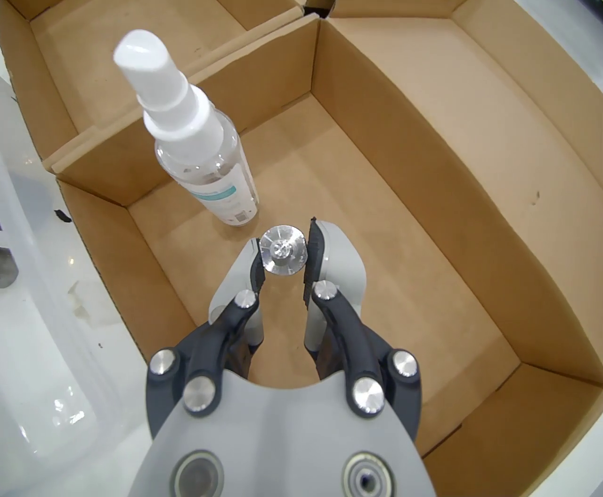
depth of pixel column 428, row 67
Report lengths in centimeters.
16
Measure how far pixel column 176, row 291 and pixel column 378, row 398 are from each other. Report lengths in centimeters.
17
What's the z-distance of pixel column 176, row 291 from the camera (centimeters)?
18
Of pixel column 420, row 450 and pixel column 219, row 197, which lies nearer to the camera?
pixel column 219, row 197
